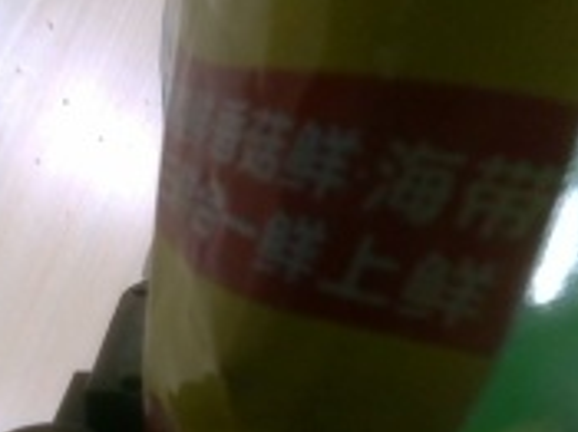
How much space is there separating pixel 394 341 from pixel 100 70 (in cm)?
30.6

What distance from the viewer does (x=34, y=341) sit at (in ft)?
1.182

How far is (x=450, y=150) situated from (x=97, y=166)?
1.079 feet

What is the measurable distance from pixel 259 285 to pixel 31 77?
0.857ft

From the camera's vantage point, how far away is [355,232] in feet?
0.170

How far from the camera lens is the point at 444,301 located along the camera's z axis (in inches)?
2.02

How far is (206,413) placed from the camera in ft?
0.197

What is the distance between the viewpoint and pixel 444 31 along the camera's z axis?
0.157 feet

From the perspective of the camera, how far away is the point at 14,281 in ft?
1.060

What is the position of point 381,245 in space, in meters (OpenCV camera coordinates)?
(0.006, 0.002, 0.051)

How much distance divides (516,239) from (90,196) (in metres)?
0.336

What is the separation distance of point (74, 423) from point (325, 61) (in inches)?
1.96

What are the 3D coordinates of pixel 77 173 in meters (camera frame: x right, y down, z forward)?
(-0.103, -0.021, 0.344)

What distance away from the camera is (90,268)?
0.393m

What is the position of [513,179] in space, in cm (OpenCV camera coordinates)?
(1.5, -0.2, 4.9)

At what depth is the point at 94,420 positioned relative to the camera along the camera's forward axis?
0.078 meters

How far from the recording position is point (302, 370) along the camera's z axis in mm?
55

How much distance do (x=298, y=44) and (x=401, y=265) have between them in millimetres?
17
